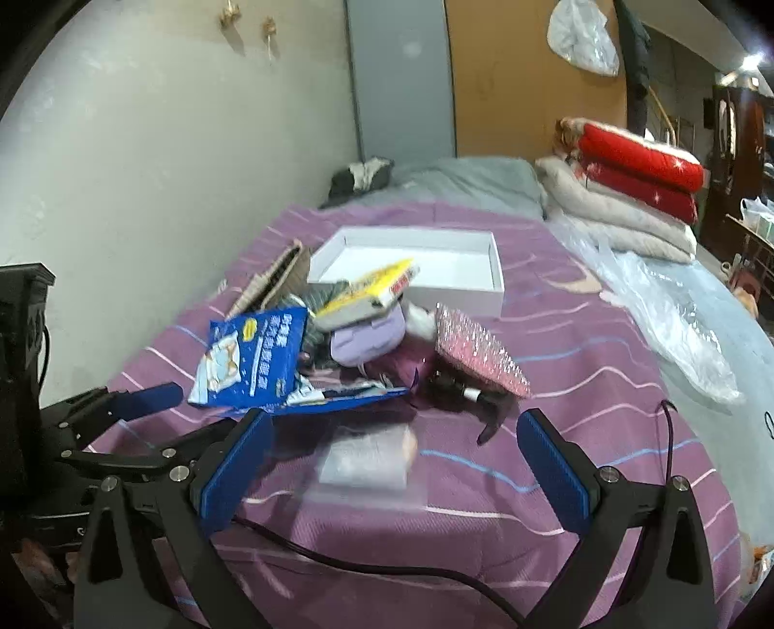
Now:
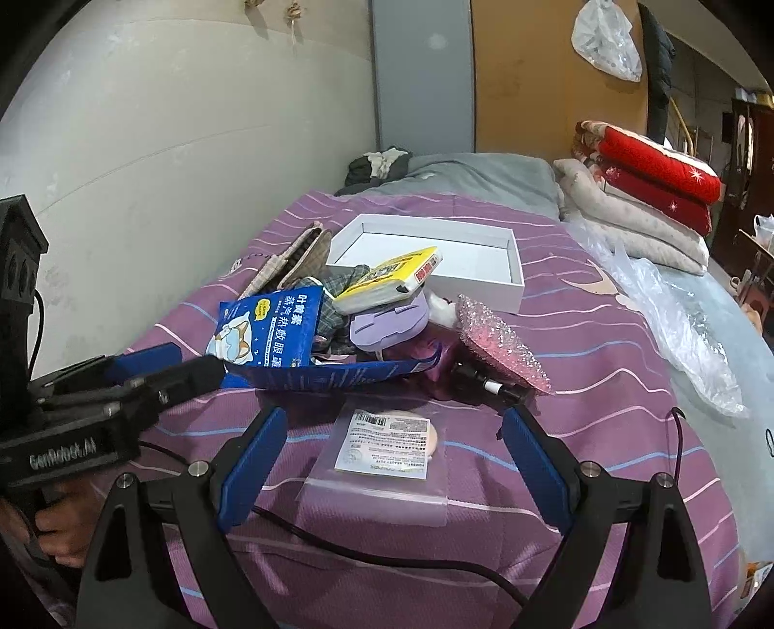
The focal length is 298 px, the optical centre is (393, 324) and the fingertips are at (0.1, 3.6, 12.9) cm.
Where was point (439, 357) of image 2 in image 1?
[417, 368]
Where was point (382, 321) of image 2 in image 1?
[360, 337]
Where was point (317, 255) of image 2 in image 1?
[297, 274]
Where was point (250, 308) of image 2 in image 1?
[238, 328]
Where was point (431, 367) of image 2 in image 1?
[410, 378]
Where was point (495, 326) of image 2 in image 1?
[470, 334]
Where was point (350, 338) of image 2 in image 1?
[332, 354]
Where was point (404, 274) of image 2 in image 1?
[379, 289]
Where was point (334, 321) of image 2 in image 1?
[316, 338]
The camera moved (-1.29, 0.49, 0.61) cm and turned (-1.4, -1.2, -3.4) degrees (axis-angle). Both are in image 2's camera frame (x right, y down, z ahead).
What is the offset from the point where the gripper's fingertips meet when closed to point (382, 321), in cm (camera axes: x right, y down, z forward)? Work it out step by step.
In image 1: (360, 337)
Lens distortion: small
Corrected for the turn = (360, 337) rotated by (1.4, 1.2, 3.4) degrees = (366, 328)
Disparity in x = 366 − 382 = -16 px
Pixels from centre = 366 − 393 = -27 px
Depth = (focal length × move right − pixels from centre × move ahead) / disparity = (298 × (-1.29) − (-27) × 0.61) / (-16) = (-384.42 − (-16.47)) / (-16) = -367.95 / (-16) = 23.0 cm
Right of the camera = (x − centre x) × depth / focal length = (382 − 393) × 23.0 / 298 = -0.8 cm
Down from the camera = (y − centre y) × depth / focal length = (321 − 324) × 23.0 / 298 = -0.2 cm
From the fingertips = (right, down, depth) − fingertips = (-0.8, -0.2, 23.0) − (0.1, 3.6, 12.9) = (-0.9, -3.8, 10.1) cm
If I closed now, would that point be between the fingertips? no
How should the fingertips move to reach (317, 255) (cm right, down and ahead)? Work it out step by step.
In image 1: (297, 274)
Lens distortion: too large to triangulate
Depth by eye ≈ 28.6 cm
Right of the camera ≈ -7.7 cm
Down from the camera ≈ -6.9 cm
From the fingertips = (right, down, depth) − fingertips = (-7.7, -6.9, 28.6) − (0.1, 3.6, 12.9) = (-7.8, -10.5, 15.7) cm
If I closed now, would that point be between the fingertips? no
